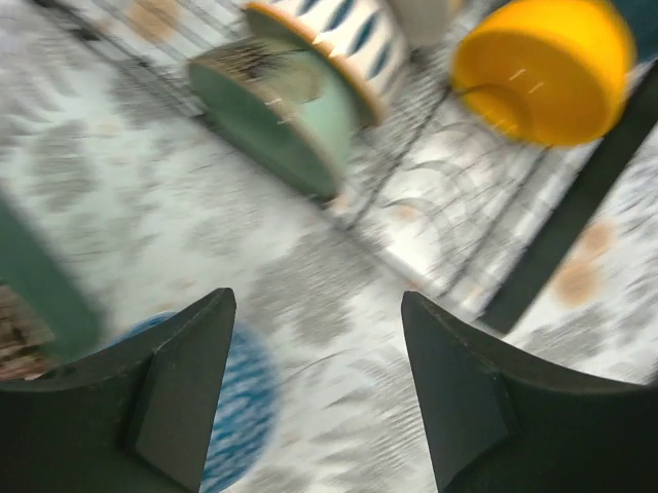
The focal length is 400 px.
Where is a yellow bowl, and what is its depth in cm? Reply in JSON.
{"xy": [542, 69], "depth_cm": 24.2}
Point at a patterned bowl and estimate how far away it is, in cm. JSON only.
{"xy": [357, 35], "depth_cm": 20.8}
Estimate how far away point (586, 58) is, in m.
0.214
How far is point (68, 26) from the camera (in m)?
0.307
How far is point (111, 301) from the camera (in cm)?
32.3
